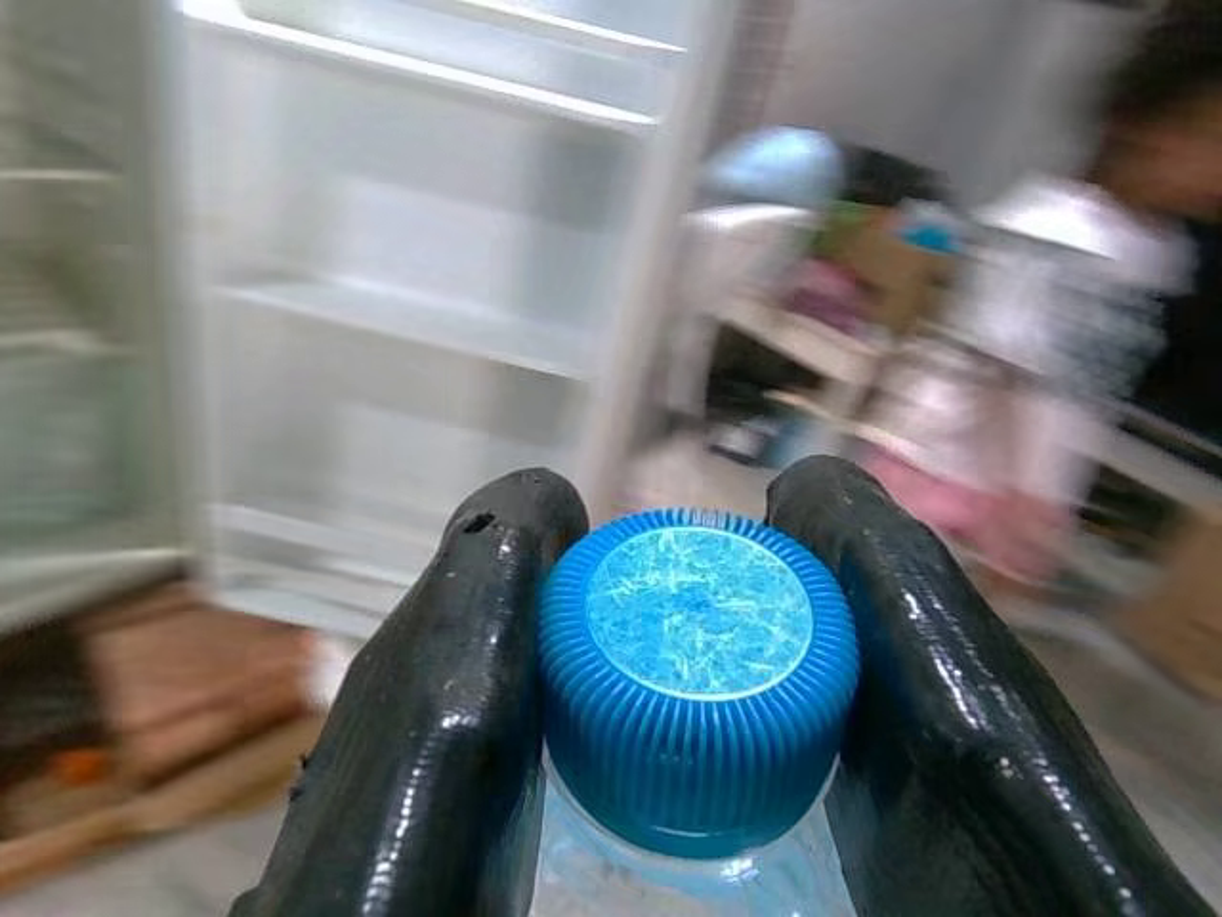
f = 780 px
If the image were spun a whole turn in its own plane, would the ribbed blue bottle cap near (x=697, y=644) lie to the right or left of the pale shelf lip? right
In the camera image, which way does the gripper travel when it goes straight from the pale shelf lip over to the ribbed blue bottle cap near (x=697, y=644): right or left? right
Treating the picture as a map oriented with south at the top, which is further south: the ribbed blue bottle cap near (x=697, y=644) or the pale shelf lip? the pale shelf lip
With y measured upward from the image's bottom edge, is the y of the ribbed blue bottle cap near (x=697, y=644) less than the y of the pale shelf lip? yes
